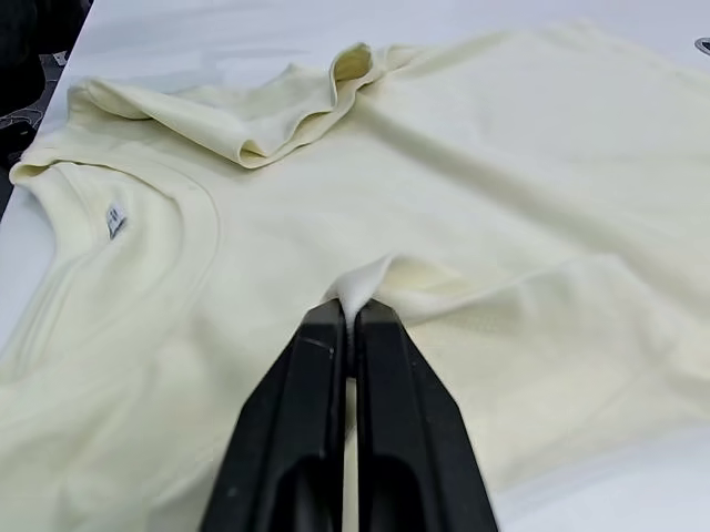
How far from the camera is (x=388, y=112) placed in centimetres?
22.4

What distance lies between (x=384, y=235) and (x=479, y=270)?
0.158 ft

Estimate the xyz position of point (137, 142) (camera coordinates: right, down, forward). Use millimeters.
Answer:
(-132, -88, 206)

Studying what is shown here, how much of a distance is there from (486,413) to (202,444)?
85 millimetres

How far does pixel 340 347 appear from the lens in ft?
0.24

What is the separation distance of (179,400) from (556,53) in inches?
14.43

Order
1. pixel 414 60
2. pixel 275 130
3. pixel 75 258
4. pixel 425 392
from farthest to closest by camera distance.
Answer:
pixel 414 60, pixel 275 130, pixel 75 258, pixel 425 392

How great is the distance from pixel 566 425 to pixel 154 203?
0.654ft

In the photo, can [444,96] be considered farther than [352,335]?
Yes

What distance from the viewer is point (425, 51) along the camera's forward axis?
0.28 m

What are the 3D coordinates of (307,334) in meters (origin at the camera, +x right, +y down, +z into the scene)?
(-0.010, 0.011, 0.075)

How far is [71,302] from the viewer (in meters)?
0.14

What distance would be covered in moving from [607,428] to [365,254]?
0.10 metres

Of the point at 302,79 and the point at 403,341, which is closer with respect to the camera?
the point at 403,341

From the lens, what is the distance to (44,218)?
172 millimetres

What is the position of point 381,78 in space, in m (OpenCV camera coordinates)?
(0.021, -0.156, 0.253)

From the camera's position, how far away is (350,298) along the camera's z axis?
0.297ft

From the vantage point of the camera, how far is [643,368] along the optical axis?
4.39 inches

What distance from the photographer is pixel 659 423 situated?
103 mm

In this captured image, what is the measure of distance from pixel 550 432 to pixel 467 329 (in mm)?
38

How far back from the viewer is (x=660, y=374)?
110 mm

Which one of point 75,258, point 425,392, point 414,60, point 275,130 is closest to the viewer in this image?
point 425,392

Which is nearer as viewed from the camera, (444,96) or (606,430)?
(606,430)
